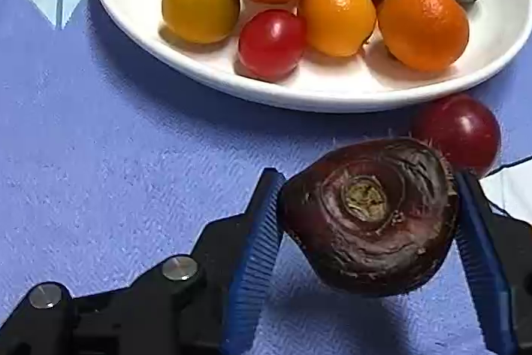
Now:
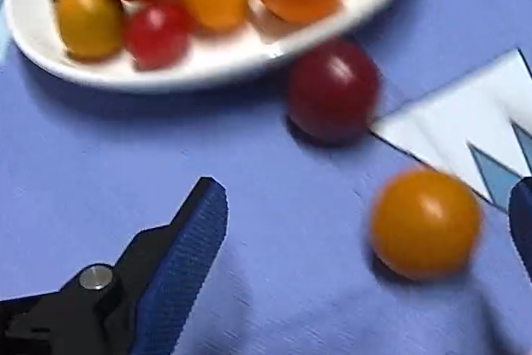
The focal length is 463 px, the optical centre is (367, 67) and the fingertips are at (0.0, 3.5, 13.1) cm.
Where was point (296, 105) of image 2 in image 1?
[422, 147]
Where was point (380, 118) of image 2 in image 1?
[486, 176]
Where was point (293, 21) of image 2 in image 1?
[412, 67]
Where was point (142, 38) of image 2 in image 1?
[256, 41]
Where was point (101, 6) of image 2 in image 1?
out of view
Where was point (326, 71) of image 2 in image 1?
[458, 123]
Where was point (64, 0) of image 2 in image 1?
out of view
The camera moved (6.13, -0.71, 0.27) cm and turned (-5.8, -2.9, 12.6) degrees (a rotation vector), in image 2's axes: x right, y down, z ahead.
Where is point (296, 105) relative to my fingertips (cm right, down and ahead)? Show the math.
In image 1: (422, 147)
Lens distortion: small
With the camera's turn undone = (422, 147) rotated by (5.8, 2.9, -12.6) degrees = (456, 84)
Disparity in x = 456 − 296 = 160 px
Pixels from centre = 456 − 367 = 89 px
Depth = (focal length × move right − pixels from centre × move ahead) / disparity = (463 × 6.13 − 89 × 0.27) / 160 = (2838.19 − 24.03) / 160 = 2814.16 / 160 = 17.6 cm
Right of the camera = (x − centre x) × depth / focal length = (296 − 367) × 17.6 / 463 = -2.7 cm
Down from the camera = (y − centre y) × depth / focal length = (105 − 67) × 17.6 / 463 = 1.4 cm
From the fingertips = (right, down, depth) − fingertips = (-2.7, 1.4, 17.6) − (0.0, 3.5, 13.1) = (-2.7, -2.1, 4.5) cm
If I closed now, would that point be between the fingertips? no
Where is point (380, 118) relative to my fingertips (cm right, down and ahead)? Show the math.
In image 1: (486, 176)
Lens distortion: small
With the camera's turn undone = (486, 176) rotated by (5.8, 2.9, -12.6) degrees = (525, 98)
Disparity in x = 525 − 380 = 145 px
Pixels from centre = 525 − 367 = 158 px
Depth = (focal length × move right − pixels from centre × move ahead) / disparity = (463 × 6.13 − 158 × 0.27) / 145 = (2838.19 − 42.66) / 145 = 2795.53 / 145 = 19.3 cm
Right of the camera = (x − centre x) × depth / focal length = (380 − 367) × 19.3 / 463 = 0.5 cm
Down from the camera = (y − centre y) × depth / focal length = (118 − 67) × 19.3 / 463 = 2.1 cm
From the fingertips = (right, down, depth) − fingertips = (0.5, 2.1, 19.3) − (0.0, 3.5, 13.1) = (0.5, -1.4, 6.2) cm
If I closed now, would that point be between the fingertips? no
